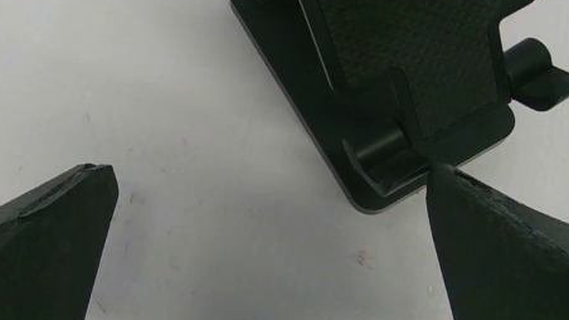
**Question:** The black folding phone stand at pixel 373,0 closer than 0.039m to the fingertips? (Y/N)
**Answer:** N

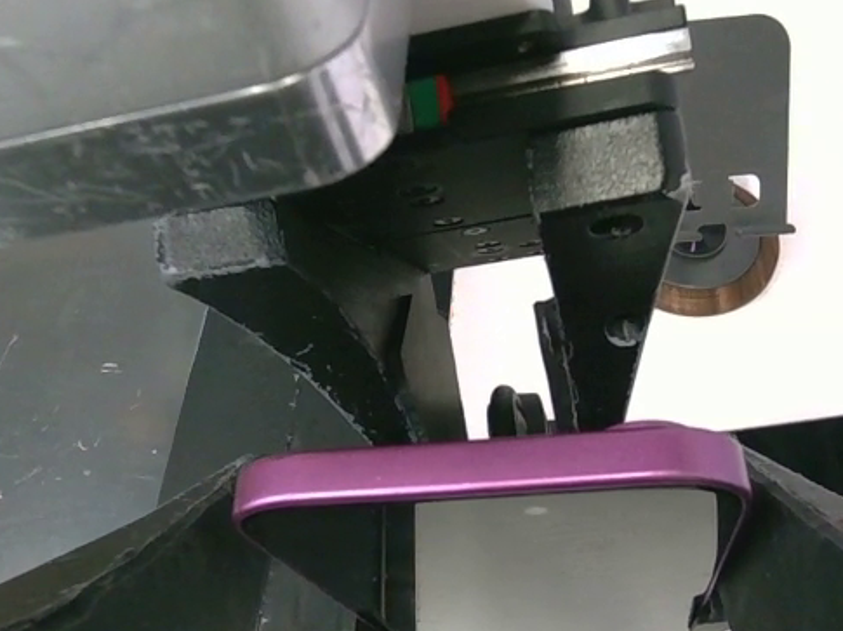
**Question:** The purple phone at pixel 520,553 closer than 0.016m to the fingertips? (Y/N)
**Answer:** N

